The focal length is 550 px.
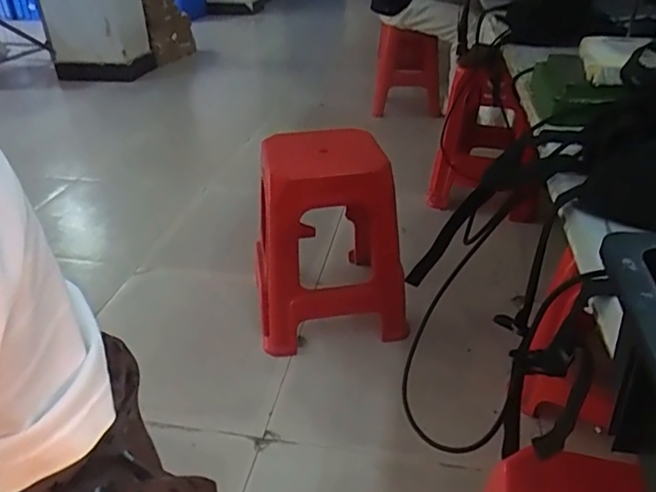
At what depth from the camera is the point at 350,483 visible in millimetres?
1102

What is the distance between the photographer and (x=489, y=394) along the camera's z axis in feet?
4.18

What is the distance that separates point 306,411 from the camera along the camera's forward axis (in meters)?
1.26

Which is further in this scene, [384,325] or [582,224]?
[384,325]

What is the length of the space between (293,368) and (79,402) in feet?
3.66

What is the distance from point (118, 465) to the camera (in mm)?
310

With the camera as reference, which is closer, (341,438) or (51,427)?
(51,427)

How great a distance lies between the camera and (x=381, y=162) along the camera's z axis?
4.342 ft

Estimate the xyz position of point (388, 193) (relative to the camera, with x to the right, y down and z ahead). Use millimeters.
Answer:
(142, -124, 1293)

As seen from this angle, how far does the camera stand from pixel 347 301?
4.426 feet

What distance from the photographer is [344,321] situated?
1470 mm

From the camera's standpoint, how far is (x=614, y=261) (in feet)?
0.98

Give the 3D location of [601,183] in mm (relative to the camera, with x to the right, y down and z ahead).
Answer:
(275, -62, 553)

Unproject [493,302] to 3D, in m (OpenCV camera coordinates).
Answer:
(0.456, 0.156, 1.518)

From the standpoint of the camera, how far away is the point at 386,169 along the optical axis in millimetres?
1300

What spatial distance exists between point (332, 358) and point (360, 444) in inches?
10.12

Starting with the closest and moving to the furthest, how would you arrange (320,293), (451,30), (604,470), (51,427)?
1. (51,427)
2. (604,470)
3. (320,293)
4. (451,30)

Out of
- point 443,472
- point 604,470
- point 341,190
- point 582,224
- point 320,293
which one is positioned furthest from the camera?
point 320,293

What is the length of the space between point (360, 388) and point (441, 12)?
5.378 ft

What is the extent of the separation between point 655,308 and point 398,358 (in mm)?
1112

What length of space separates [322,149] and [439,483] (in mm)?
797

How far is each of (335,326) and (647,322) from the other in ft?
4.08

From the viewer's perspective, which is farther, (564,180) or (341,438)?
(341,438)
